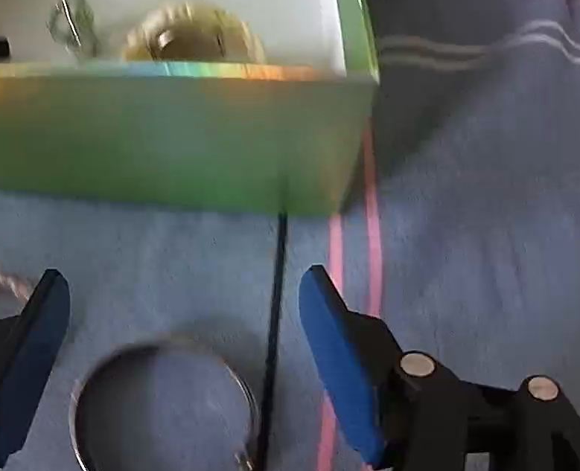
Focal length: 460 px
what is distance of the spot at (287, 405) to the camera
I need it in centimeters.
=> The spot at (287, 405) sits about 14.4 cm away.
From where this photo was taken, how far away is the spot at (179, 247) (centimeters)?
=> Maybe 16.7 cm.
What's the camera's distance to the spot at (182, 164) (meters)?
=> Roughly 0.147 m from the viewpoint.
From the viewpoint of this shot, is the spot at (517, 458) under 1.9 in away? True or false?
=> false
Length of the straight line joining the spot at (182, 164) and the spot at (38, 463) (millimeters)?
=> ~115 mm
